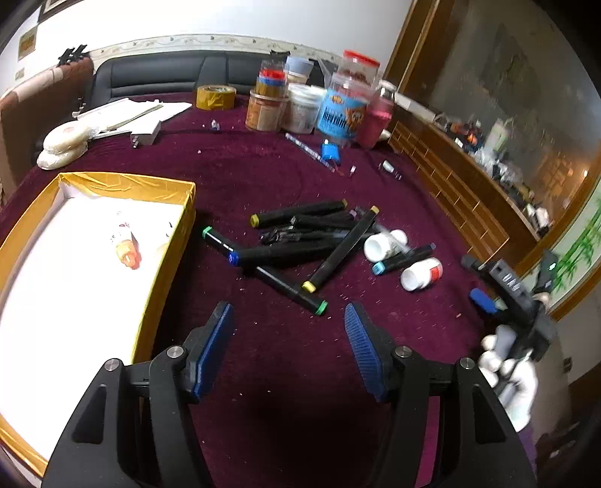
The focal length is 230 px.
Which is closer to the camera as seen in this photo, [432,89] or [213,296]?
[213,296]

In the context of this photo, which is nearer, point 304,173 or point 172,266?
point 172,266

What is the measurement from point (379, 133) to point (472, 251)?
26.86 inches

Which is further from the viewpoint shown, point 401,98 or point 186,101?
point 401,98

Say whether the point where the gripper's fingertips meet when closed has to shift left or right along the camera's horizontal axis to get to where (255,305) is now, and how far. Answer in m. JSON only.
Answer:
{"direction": "left", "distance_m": 0.031}

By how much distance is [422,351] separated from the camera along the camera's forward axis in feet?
0.692

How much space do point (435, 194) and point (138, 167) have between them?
1137 mm

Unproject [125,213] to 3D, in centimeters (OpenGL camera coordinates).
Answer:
(-19.3, 4.0, -22.3)

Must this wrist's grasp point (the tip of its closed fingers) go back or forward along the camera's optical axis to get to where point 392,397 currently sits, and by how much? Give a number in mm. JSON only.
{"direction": "back", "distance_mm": 71}

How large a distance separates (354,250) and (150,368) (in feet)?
0.859

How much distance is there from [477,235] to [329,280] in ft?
2.914

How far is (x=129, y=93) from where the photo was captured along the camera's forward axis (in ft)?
3.117

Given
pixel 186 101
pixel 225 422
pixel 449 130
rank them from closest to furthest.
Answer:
pixel 225 422 < pixel 186 101 < pixel 449 130

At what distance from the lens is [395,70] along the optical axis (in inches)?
44.71

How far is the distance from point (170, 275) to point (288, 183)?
0.741ft

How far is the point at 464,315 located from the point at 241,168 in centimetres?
41.0

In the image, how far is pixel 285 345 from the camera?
189 mm

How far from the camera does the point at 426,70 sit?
94.9cm

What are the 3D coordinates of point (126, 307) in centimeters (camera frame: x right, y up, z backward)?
(-14.4, -5.3, -16.4)

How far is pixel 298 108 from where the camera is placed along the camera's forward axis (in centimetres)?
43.4

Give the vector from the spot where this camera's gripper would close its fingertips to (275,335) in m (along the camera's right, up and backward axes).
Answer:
(-0.012, -0.042, -0.062)

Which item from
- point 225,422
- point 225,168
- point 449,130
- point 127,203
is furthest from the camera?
point 449,130

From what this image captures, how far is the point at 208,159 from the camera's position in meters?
0.337

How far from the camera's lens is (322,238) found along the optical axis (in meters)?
0.258

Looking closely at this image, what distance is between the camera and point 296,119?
452 mm

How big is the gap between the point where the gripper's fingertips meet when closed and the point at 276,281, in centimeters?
8.6

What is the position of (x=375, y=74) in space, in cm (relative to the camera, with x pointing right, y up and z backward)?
(18.6, 37.5, -37.2)
